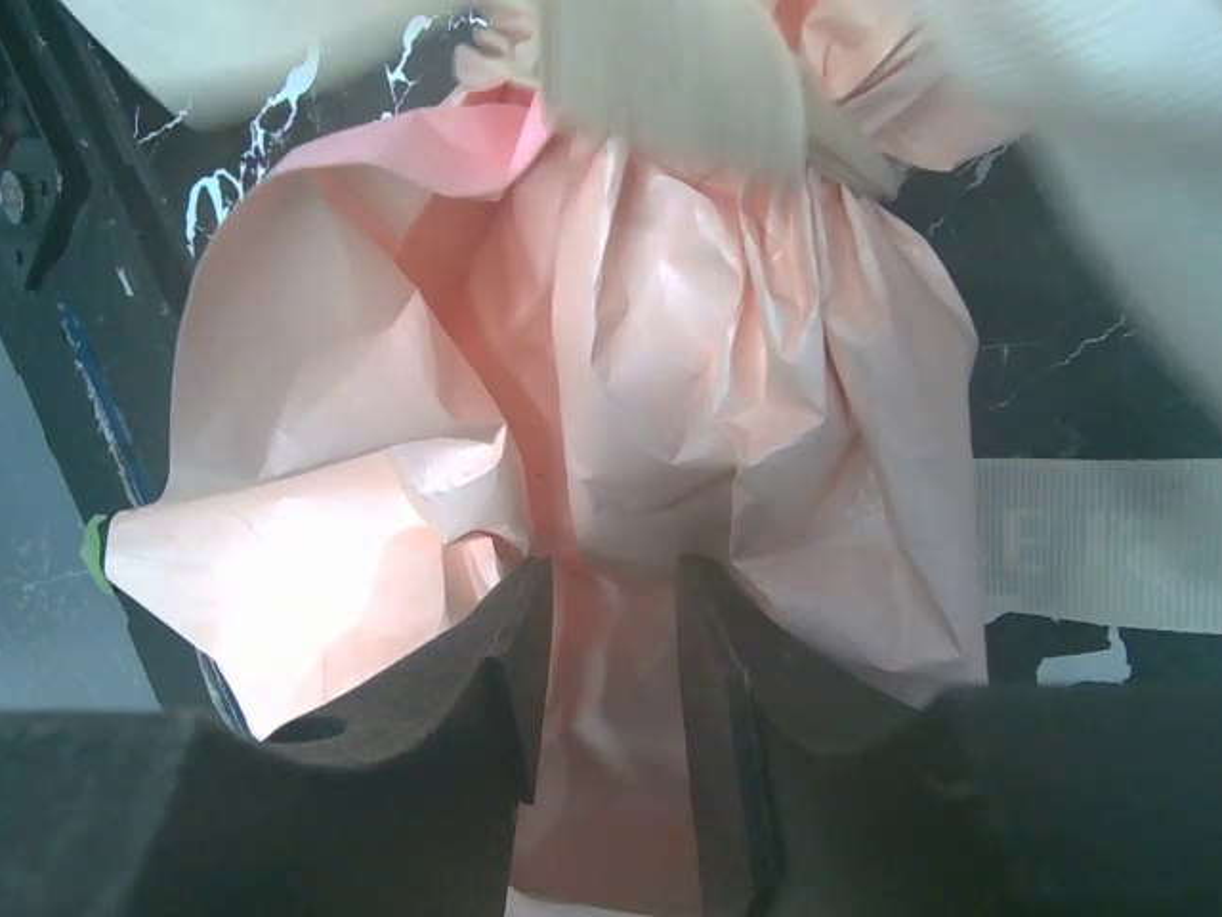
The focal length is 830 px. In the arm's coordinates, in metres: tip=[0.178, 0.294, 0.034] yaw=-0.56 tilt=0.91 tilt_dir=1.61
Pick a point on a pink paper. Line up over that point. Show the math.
Pink paper: at (468, 239)
Going straight down, the gripper lands at: (613, 573)
Offset right in the image ≈ -0.019 m
Offset up in the image ≈ 0.058 m
Image right, in the arm's axes = (cos(yaw), sin(yaw)) = (cos(-0.56), sin(-0.56)) = (0.847, -0.531)
Image up, in the arm's axes = (-sin(yaw), cos(yaw)) = (0.531, 0.847)
Move = offset right · image right + offset up · image up = -0.019 · (0.847, -0.531) + 0.058 · (0.531, 0.847) = (0.015, 0.059) m
Target = tip + move = (0.178, 0.294) + (0.015, 0.059) = (0.193, 0.353) m
Distance to move = √(0.015² + 0.059²) = 0.061 m
Lined up before the move (within 0.02 m)? 0.061 ≥ 0.02, so no
